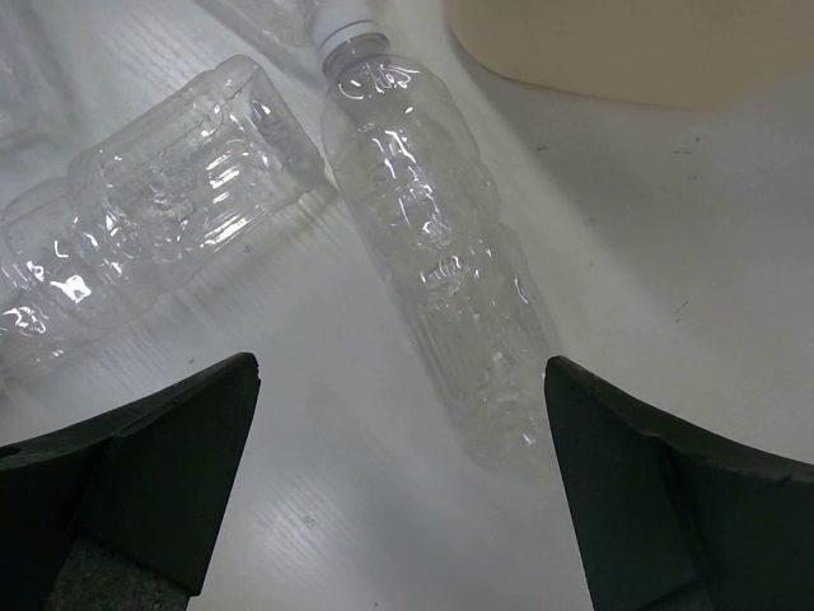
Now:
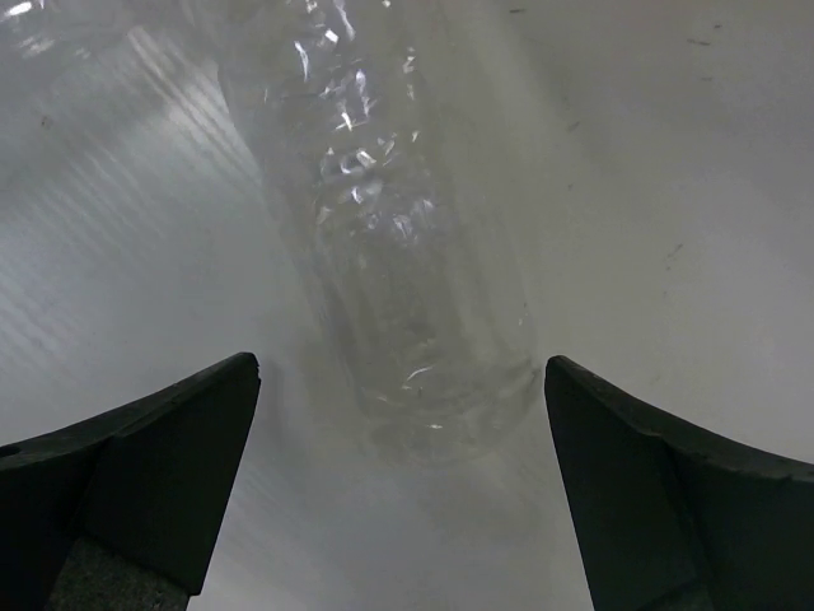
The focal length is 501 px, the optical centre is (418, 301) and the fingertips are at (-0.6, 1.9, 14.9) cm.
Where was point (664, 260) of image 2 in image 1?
[673, 314]
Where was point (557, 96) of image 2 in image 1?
[575, 201]
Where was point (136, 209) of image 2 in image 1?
[293, 304]
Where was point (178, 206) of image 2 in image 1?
[322, 296]
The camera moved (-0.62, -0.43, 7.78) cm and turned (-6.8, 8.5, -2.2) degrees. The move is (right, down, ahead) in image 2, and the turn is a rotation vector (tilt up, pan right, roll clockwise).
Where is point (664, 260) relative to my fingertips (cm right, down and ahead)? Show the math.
Match in image 1: (673, 314)
Lens distortion: small
With the camera's turn undone = (673, 314) rotated by (6.8, -8.5, 2.2) degrees = (586, 263)
Parallax in x = 586 − 664 = -78 px
Pixels from centre = 586 − 418 = 168 px
Depth = (focal length × move right − pixels from centre × move ahead) / parallax = (501 × (-0.62) − 168 × 7.78) / (-78) = (-310.62 − 1307.04) / (-78) = -1617.66 / (-78) = 20.7 cm
Right of the camera = (x − centre x) × depth / focal length = (664 − 418) × 20.7 / 501 = 10.2 cm
Down from the camera = (y − centre y) × depth / focal length = (260 − 301) × 20.7 / 501 = -1.7 cm
Offset = (right, down, depth) − fingertips = (10.2, -1.7, 20.7) − (-0.6, 1.9, 14.9) = (10.8, -3.6, 5.8) cm
Would the fingertips close on that exact spot? no
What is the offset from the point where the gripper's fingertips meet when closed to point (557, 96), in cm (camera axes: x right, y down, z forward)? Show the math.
Match in image 1: (575, 201)
Lens distortion: small
With the camera's turn undone = (575, 201) rotated by (6.8, -8.5, 2.2) degrees = (505, 147)
Parallax in x = 505 − 557 = -52 px
Pixels from centre = 505 − 418 = 87 px
Depth = (focal length × move right − pixels from centre × move ahead) / parallax = (501 × (-0.62) − 87 × 7.78) / (-52) = (-310.62 − 676.86) / (-52) = -987.48 / (-52) = 19.0 cm
Right of the camera = (x − centre x) × depth / focal length = (557 − 418) × 19.0 / 501 = 5.3 cm
Down from the camera = (y − centre y) × depth / focal length = (96 − 301) × 19.0 / 501 = -7.8 cm
Offset = (right, down, depth) − fingertips = (5.3, -7.8, 19.0) − (-0.6, 1.9, 14.9) = (5.9, -9.7, 4.1) cm
Would the fingertips close on that exact spot? no
